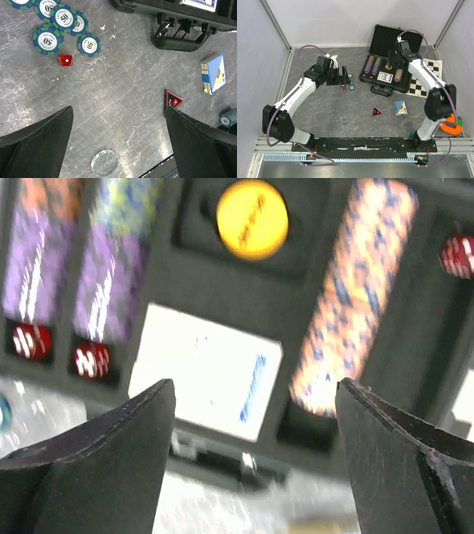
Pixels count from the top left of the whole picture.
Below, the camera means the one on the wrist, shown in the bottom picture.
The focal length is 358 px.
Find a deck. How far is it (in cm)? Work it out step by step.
Location: (208, 372)
Opposite edges: (138, 352), (270, 393)
Span in the image = sqrt((270 - 138)^2 + (393 - 352)^2) = 138 px
Physical span: about 9.3 cm
Distance from the camera = focal length * physical span / span in the image = 358 * 9.3 / 138 = 24.1 cm
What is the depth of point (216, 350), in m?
0.23
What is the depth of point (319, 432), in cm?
25.3
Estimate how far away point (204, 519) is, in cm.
32.6
